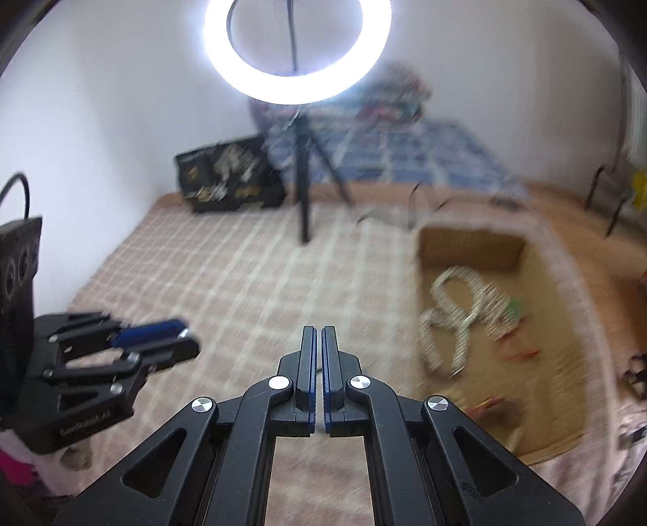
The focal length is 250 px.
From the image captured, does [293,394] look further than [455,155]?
No

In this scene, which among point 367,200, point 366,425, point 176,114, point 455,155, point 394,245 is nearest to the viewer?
point 366,425

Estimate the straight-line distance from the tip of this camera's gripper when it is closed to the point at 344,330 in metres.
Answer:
0.138

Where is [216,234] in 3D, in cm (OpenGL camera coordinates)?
(-19.2, 6.6, -44.2)

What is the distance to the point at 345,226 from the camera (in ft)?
1.314

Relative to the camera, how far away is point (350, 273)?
1.058 feet

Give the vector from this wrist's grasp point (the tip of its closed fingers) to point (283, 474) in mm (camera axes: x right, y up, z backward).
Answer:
(-31, -139, -29)

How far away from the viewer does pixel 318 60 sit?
0.240 m

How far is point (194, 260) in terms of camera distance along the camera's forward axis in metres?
0.390

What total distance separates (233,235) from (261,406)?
1.306 ft

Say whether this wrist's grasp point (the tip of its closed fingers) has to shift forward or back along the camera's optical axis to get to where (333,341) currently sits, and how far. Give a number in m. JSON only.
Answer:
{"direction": "back", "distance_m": 0.023}

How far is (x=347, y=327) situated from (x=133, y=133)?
2.307 feet

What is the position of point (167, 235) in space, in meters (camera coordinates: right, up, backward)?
(-0.329, 0.074, -0.468)

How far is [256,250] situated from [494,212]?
0.447 meters

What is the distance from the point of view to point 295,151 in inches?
13.73

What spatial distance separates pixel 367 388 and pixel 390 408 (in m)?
0.012

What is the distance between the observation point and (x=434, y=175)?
1.814 ft

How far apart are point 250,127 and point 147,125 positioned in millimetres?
581

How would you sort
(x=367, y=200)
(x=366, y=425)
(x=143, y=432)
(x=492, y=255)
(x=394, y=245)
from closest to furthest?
(x=366, y=425), (x=143, y=432), (x=492, y=255), (x=394, y=245), (x=367, y=200)

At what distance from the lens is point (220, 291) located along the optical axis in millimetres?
328

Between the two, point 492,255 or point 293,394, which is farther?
point 492,255

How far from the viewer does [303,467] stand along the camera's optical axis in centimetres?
16.2

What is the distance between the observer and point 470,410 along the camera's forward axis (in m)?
0.159

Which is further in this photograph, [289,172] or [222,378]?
[289,172]

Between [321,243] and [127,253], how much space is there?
44.6 centimetres

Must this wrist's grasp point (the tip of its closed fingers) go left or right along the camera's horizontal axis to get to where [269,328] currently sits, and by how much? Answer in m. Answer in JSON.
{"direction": "left", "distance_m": 0.057}

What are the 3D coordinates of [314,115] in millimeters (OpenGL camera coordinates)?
(-17, 668, -939)
